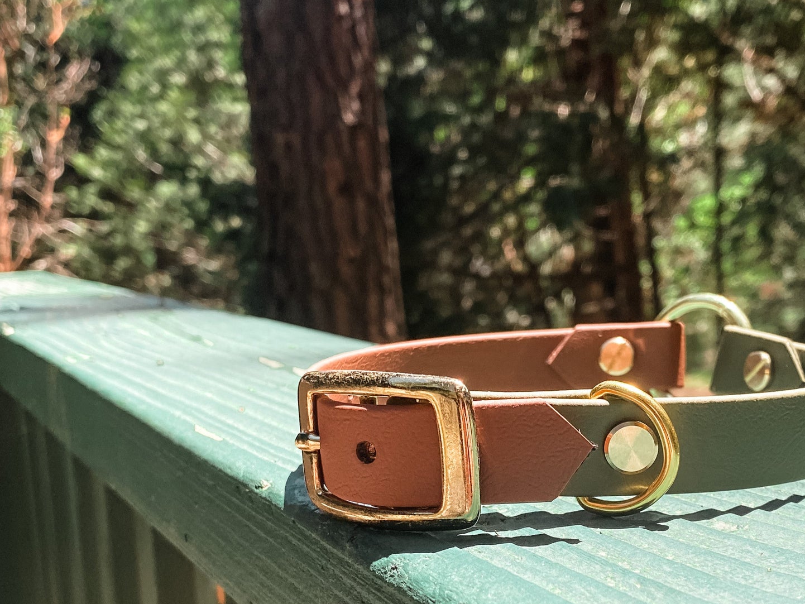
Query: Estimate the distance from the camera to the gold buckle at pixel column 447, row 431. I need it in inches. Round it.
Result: 12 in
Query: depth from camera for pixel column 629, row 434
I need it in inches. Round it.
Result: 13 in
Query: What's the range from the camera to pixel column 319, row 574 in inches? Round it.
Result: 12 in
